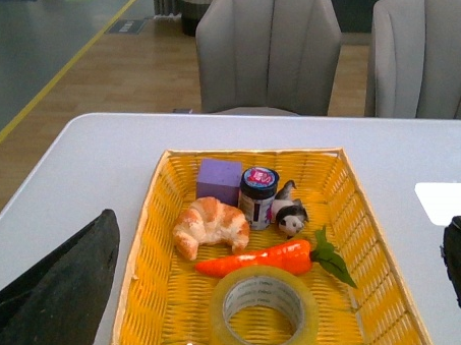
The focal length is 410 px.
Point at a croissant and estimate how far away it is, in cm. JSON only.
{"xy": [211, 222], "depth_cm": 50.8}
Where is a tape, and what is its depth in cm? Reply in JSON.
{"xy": [274, 288], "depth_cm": 43.2}
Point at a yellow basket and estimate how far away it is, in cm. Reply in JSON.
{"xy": [373, 337], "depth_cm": 41.5}
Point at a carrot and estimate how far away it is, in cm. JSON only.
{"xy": [294, 255], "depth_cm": 47.1}
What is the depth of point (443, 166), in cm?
71.5
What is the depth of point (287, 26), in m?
1.284
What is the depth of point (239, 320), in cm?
43.7
